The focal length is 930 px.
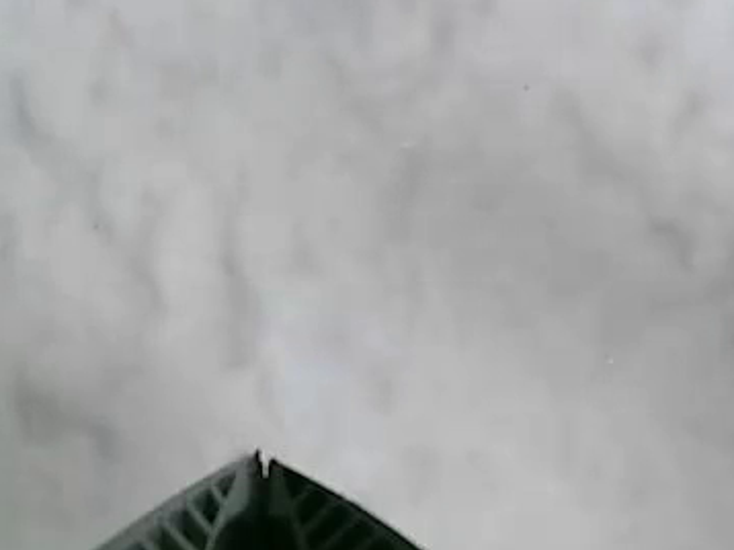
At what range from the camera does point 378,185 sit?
0.513 feet

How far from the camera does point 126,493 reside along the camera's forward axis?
156mm

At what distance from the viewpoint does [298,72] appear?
15.8 centimetres

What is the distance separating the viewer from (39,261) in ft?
0.517

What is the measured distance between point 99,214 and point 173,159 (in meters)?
0.016

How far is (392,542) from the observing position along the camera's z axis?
0.106 meters

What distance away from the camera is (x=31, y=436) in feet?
0.513

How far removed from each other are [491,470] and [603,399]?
2.2 cm

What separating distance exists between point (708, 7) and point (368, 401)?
0.274 feet

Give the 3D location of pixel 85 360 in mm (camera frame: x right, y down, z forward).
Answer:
(-48, 15, 157)

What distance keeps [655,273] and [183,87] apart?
8.4 centimetres

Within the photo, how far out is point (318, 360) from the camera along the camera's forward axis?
6.12 inches

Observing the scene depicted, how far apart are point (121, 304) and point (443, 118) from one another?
0.063 meters

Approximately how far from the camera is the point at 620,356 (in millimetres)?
154

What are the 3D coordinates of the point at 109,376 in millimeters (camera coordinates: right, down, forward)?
(-44, 17, 156)

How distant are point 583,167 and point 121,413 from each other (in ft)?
0.286

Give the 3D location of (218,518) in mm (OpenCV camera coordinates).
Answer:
(-18, 29, 110)

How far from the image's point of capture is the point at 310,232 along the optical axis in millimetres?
156
